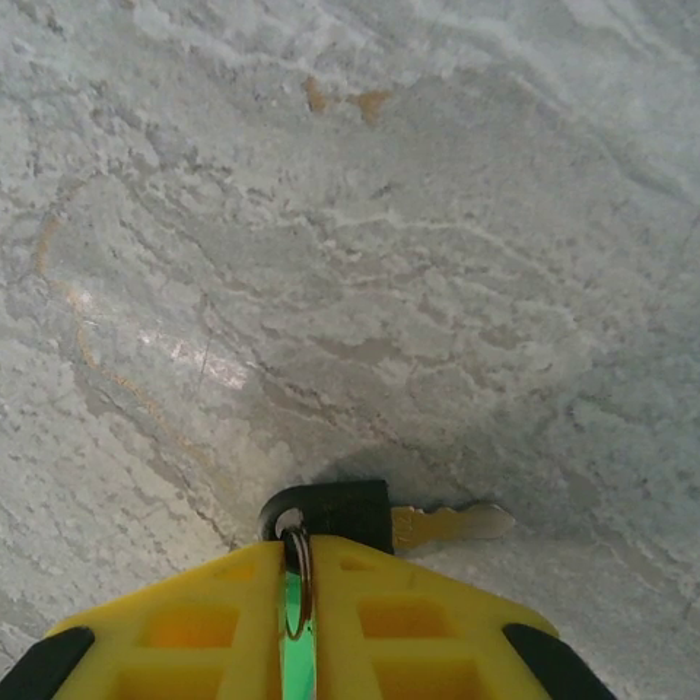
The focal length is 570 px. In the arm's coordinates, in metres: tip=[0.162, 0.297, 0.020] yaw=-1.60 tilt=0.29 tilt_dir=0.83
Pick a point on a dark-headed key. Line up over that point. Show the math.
Dark-headed key: at (337, 514)
Where the gripper would land: (306, 544)
Gap right in the image ≈ 0.006 m
Gap up in the image ≈ 0.008 m
Image right, in the arm's axes = (cos(yaw), sin(yaw)) = (cos(-1.60), sin(-1.60)) = (-0.029, -1.000)
Image up, in the arm's axes = (-sin(yaw), cos(yaw)) = (1.000, -0.029)
Move = gap right × image right + gap up × image up = 0.006 × (-0.029, -1.000) + 0.008 × (1.000, -0.029) = (0.008, -0.006) m
Goal = tip + move = (0.162, 0.297) + (0.008, -0.006) = (0.170, 0.291) m
Distance to move = √(0.008² + (-0.006)²) = 0.010 m
Already lined up (within 0.02 m)? 0.010 < 0.02, so yes
